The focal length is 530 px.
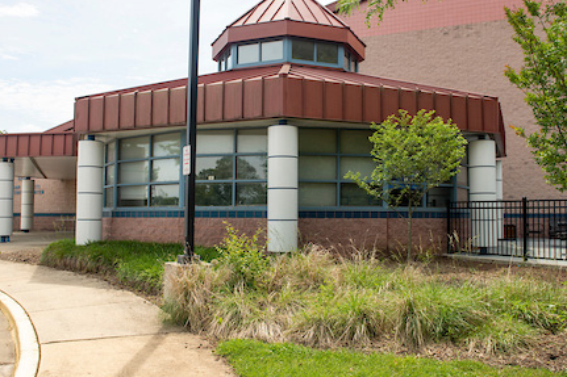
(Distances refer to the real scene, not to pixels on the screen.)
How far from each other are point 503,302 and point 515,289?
1.90 ft

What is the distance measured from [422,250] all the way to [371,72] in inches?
593

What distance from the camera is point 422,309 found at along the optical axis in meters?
6.15

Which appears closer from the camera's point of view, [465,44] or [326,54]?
[326,54]

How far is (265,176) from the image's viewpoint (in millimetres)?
12844

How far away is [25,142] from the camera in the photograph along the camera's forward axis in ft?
66.4

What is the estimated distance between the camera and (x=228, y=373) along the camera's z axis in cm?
510

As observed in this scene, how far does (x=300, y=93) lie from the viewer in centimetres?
1184

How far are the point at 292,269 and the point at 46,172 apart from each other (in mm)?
22292

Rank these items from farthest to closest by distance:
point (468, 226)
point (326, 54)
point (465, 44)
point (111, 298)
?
point (465, 44), point (326, 54), point (468, 226), point (111, 298)

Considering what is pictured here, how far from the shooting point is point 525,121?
22.7 meters

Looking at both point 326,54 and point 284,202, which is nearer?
point 284,202

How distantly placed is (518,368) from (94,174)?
1183 centimetres

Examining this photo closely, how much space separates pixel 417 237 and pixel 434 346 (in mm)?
7909

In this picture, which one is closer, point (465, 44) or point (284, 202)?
point (284, 202)

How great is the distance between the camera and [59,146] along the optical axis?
1977cm

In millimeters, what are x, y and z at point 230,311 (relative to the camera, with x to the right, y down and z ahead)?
(-669, 1572, 6714)

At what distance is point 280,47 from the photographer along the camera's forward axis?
16.6 m

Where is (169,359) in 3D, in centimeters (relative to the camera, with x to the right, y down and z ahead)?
(-120, 180, 556)

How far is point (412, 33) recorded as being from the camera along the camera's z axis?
83.7ft

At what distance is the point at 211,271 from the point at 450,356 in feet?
11.4

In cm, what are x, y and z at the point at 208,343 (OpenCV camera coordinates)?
(-89, 183, 625)

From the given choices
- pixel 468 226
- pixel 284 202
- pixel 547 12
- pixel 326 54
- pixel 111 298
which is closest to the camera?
pixel 547 12
